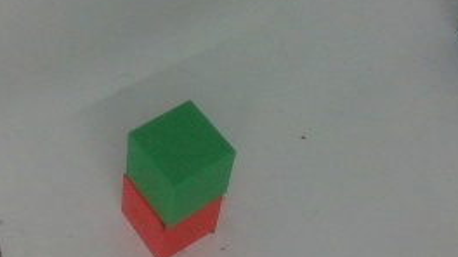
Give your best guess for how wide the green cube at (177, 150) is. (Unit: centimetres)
6.6
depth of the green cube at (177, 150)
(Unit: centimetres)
48.8
